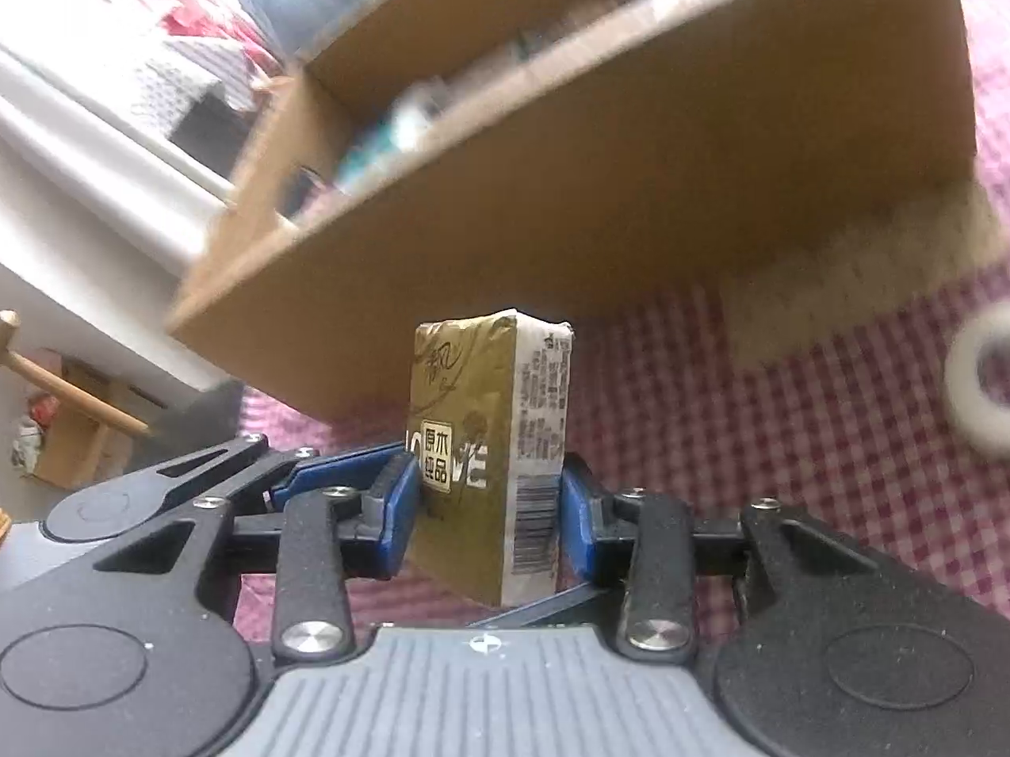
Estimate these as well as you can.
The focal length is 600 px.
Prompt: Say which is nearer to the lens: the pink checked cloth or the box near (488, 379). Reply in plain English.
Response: The box is closest.

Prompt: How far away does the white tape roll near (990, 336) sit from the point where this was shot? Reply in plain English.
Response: Maybe 14.0 centimetres.

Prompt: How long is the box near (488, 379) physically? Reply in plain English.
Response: Estimated 6.5 centimetres.

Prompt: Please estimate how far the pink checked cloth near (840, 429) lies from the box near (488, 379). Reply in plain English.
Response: Looks like 12.8 centimetres.

